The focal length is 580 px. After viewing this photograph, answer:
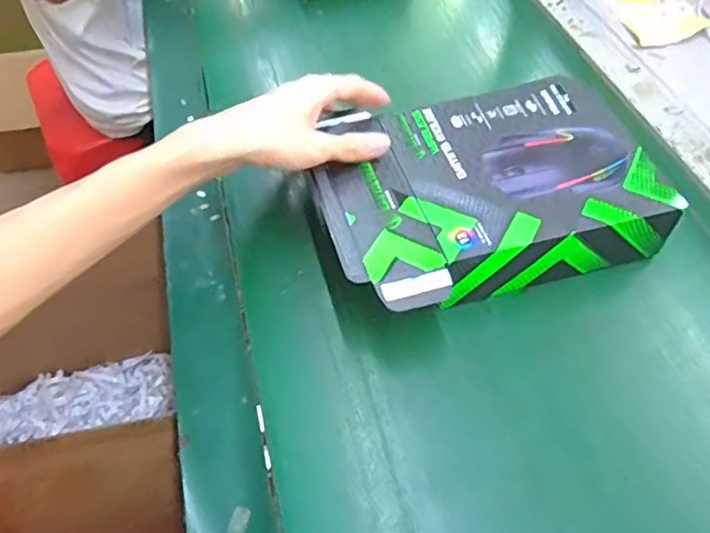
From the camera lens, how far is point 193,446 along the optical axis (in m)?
0.360

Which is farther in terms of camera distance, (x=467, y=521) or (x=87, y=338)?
(x=87, y=338)

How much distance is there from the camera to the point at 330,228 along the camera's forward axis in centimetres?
40.0

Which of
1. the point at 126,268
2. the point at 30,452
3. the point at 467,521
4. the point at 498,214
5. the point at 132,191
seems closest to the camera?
the point at 467,521

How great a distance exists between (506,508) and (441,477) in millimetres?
40

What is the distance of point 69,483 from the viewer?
570 mm

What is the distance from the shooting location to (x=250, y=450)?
0.359 meters

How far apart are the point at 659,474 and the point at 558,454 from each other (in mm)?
58

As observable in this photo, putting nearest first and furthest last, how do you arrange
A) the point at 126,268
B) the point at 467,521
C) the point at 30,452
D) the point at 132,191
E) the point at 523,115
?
1. the point at 467,521
2. the point at 132,191
3. the point at 523,115
4. the point at 30,452
5. the point at 126,268

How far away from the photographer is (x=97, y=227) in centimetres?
36.7

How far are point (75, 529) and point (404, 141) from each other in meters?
0.522

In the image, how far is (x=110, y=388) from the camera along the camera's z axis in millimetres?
1023

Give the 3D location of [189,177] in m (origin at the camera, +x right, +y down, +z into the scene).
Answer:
(-0.109, -0.059, 0.382)

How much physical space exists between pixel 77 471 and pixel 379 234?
0.394 m

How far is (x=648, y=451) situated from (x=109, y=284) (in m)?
0.982

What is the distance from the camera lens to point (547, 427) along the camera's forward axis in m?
0.371

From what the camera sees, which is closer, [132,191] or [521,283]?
[132,191]

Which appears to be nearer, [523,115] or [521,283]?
[521,283]

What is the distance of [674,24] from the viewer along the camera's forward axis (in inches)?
26.02

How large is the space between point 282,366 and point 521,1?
0.577 m

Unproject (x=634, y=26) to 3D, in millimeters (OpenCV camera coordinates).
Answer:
(317, -271, 659)

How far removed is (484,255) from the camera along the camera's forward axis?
1.277 feet

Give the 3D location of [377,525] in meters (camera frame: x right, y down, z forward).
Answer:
(0.013, 0.149, 0.334)
